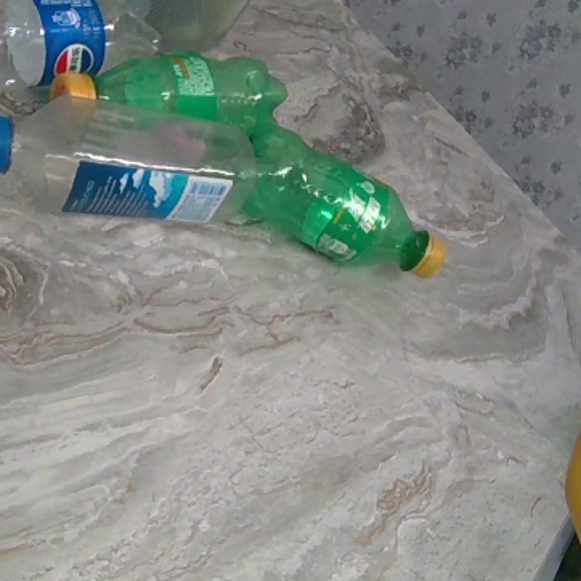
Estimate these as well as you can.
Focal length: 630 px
(1) After swapping the positions of the green bottle at (336, 207) and the blue-capped bottle at (137, 175) in an editor, which side of the green bottle at (336, 207) is the blue-capped bottle at (137, 175) on, right or left? Answer in JSON.
Solution: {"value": "right"}
(2) If a cursor that belongs on the blue-capped bottle at (137, 175) sat on the green bottle at (336, 207) instead, which way would it be off, right or left? Answer in JSON.
Solution: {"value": "right"}
